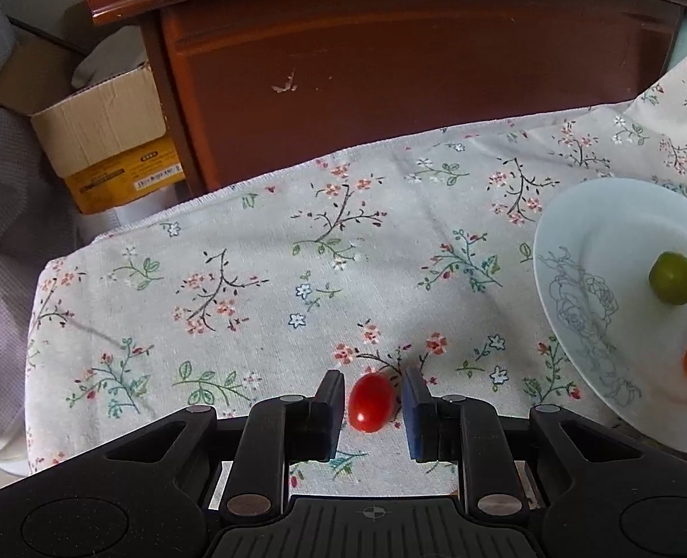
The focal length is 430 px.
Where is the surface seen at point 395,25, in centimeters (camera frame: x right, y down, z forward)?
(2.8, -15.0, 22.0)

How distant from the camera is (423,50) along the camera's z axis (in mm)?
239

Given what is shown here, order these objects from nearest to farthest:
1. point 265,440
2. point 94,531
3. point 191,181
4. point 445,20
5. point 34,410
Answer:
point 94,531 → point 265,440 → point 34,410 → point 445,20 → point 191,181

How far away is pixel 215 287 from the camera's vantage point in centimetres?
23.4

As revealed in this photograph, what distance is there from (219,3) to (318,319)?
17.5 cm

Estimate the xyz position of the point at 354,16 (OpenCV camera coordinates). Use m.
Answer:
(0.004, -0.148, 0.209)

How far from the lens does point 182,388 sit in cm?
19.8

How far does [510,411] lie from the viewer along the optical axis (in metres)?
0.178

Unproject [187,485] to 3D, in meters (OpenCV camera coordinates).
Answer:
(-0.030, 0.039, 0.071)

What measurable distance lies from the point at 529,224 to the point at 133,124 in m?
0.331

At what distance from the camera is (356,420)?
6.92 inches

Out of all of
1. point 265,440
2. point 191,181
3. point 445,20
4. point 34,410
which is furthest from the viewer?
point 191,181

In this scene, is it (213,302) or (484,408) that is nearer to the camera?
(484,408)

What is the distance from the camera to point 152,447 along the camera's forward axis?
82mm

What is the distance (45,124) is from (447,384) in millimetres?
379

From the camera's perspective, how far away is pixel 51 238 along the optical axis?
14.48 inches

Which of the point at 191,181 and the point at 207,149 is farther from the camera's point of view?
the point at 191,181

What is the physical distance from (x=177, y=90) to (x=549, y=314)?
0.783 ft

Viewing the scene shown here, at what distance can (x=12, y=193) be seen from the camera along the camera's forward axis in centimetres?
30.0

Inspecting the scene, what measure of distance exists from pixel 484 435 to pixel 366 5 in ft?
0.735

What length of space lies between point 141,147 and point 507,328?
35.3 cm

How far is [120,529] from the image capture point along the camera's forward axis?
5.1cm

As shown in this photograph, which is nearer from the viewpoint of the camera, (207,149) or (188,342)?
(188,342)
